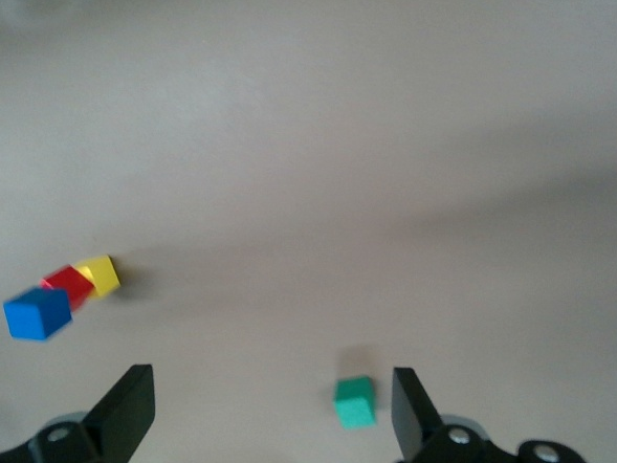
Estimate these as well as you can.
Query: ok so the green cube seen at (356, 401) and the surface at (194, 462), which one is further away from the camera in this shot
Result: The surface at (194, 462).
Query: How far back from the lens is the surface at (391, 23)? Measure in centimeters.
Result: 45.4 centimeters.
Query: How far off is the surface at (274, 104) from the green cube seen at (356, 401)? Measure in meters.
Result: 0.411 meters.
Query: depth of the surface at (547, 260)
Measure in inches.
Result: 20.0 inches.
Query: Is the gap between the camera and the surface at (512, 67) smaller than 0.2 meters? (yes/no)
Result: No.
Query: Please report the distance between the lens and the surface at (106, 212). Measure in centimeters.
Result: 58.8 centimeters.
